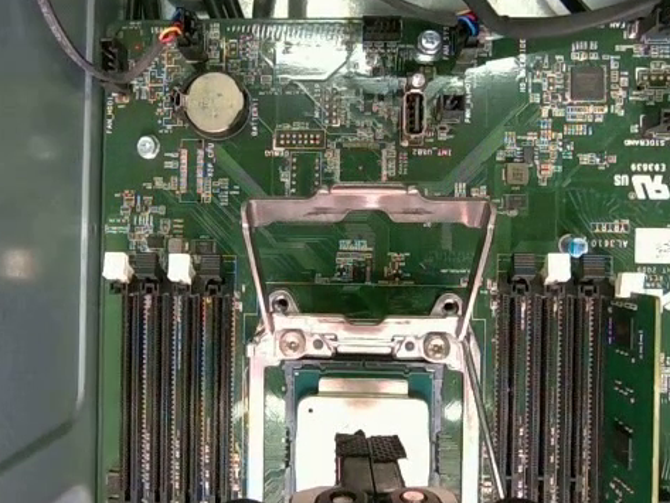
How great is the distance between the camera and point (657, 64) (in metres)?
0.181

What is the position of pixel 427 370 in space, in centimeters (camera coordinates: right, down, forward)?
(3.0, 3.8, 18.1)

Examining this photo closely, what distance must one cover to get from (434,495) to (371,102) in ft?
0.401

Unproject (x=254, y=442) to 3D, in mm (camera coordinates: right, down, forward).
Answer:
(-27, 64, 187)

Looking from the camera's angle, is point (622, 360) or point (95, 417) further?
point (95, 417)

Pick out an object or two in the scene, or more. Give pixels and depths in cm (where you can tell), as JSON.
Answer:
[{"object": "cpu cover", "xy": [368, 207]}, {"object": "round coin battery", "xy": [216, 104], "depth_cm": 18.2}]

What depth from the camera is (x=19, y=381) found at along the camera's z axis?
152mm

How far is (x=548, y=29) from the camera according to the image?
17.4 cm

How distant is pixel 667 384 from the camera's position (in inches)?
7.18

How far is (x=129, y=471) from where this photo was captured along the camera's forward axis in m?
0.189

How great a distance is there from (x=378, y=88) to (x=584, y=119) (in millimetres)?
68

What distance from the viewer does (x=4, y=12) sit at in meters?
0.141

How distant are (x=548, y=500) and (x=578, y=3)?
0.538ft

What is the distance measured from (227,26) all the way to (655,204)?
15.4 cm

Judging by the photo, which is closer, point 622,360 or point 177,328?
point 622,360

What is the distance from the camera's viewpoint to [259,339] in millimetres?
185

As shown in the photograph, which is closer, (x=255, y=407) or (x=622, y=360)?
(x=622, y=360)

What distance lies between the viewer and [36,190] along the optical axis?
15.8cm
